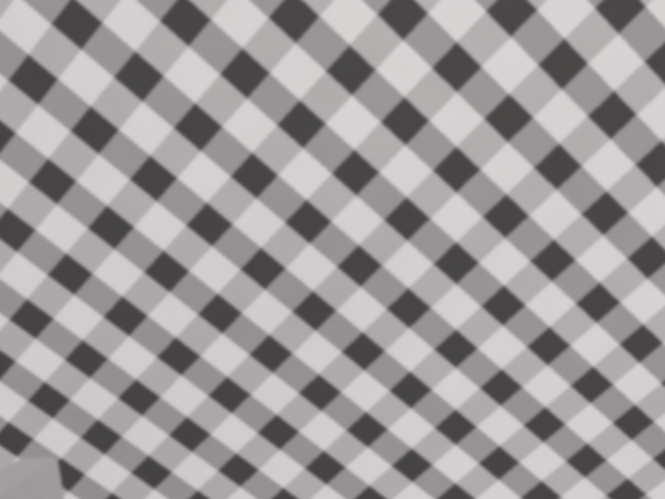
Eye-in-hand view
d(the surface at x=165, y=282, the surface at x=623, y=165): 4 in.
the surface at x=165, y=282 depth from viewpoint: 6 in.
lens-to-surface at x=623, y=165 distance: 6 in.
measured distance the surface at x=601, y=338 to the surface at x=372, y=38: 3 in.
lens-to-surface at x=372, y=38 distance: 5 in.
camera range to the surface at x=601, y=338: 6 in.
farther object (the surface at x=189, y=325 | the surface at x=379, y=14): The surface at x=189, y=325.
sensor-to-surface at x=128, y=153 distance: 6 in.
